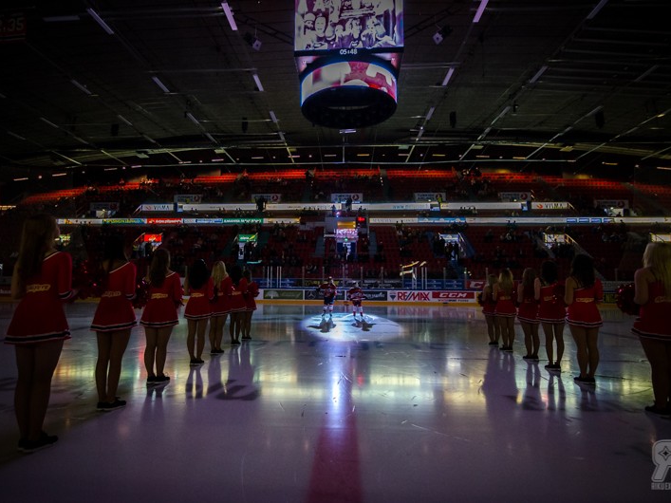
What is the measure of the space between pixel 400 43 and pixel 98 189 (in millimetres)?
29863

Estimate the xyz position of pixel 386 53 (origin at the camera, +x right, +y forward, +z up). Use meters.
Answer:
(1.16, 8.05, 4.48)

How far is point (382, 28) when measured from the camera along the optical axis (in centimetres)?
810

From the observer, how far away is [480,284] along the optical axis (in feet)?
61.7

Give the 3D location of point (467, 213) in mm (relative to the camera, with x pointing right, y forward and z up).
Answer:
(9715, 26291, 2825)

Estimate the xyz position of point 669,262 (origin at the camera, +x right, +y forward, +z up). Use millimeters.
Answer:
(3382, 3643, -112)

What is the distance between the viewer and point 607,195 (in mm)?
27537

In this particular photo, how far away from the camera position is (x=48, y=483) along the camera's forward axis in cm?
230

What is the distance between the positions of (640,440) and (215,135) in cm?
2320

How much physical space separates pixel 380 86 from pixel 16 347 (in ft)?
26.0

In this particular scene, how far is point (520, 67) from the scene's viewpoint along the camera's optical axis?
14862mm

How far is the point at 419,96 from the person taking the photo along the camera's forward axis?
17238mm

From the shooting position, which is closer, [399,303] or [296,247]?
[399,303]

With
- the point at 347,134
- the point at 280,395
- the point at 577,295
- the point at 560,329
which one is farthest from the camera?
the point at 347,134

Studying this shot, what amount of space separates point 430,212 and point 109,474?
25.9 meters

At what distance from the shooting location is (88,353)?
649 centimetres

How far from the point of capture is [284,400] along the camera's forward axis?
157 inches

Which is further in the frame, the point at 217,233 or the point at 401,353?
the point at 217,233

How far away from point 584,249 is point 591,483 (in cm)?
2477

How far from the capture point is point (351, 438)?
2986mm

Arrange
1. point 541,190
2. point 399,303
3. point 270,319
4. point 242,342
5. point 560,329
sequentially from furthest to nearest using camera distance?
point 541,190 → point 399,303 → point 270,319 → point 242,342 → point 560,329

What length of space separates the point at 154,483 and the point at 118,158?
30.7m

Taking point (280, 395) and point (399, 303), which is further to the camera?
point (399, 303)
